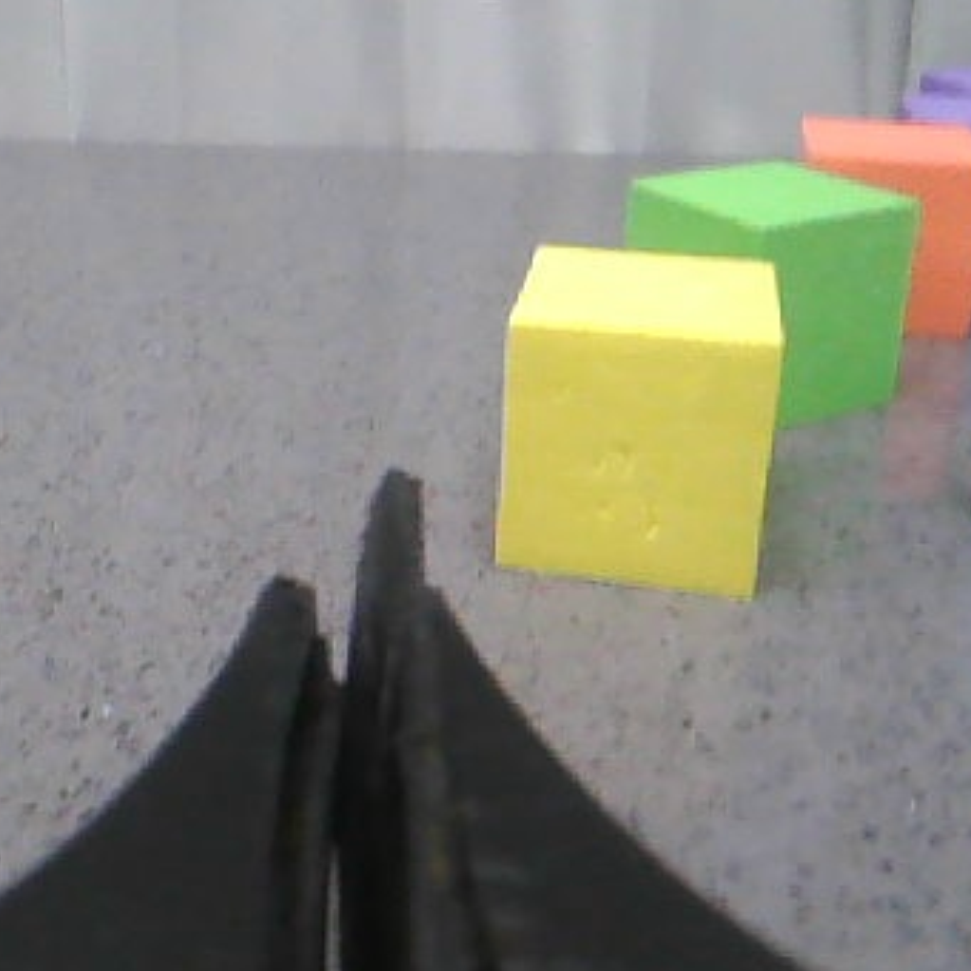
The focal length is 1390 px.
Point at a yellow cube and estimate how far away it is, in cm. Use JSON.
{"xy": [639, 357], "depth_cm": 30.7}
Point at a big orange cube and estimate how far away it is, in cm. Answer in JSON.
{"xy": [943, 166], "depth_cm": 46.4}
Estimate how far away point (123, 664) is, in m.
0.29
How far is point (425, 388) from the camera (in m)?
0.44
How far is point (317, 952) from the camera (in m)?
0.09
